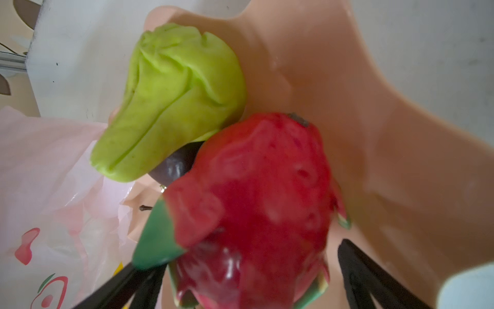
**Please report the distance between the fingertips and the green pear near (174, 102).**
3.3 inches.

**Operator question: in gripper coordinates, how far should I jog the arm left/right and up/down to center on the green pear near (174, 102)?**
1.5 inches to the left and 2.7 inches up.

